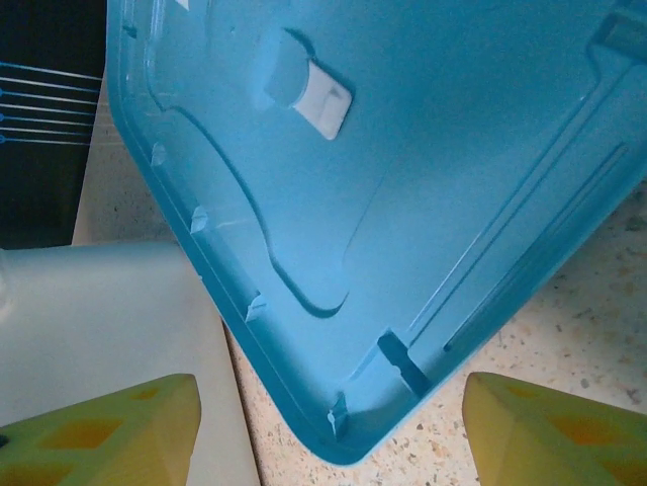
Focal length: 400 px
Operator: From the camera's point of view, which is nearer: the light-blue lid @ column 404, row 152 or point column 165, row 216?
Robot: the light-blue lid @ column 404, row 152
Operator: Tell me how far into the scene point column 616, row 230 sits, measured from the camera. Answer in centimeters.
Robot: 9.0 centimeters
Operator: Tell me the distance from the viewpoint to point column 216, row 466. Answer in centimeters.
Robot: 22.4 centimeters
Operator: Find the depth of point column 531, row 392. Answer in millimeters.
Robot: 78 millimeters
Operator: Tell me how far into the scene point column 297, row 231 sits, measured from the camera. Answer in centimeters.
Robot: 17.4 centimeters
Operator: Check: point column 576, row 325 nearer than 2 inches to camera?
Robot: no
